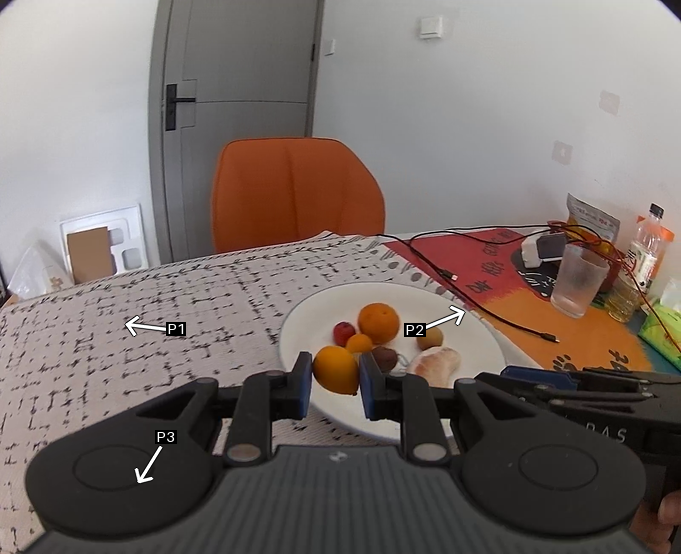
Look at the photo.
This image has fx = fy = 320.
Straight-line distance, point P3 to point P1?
about 31.6 centimetres
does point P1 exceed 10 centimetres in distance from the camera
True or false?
true
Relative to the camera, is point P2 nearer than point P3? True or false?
false
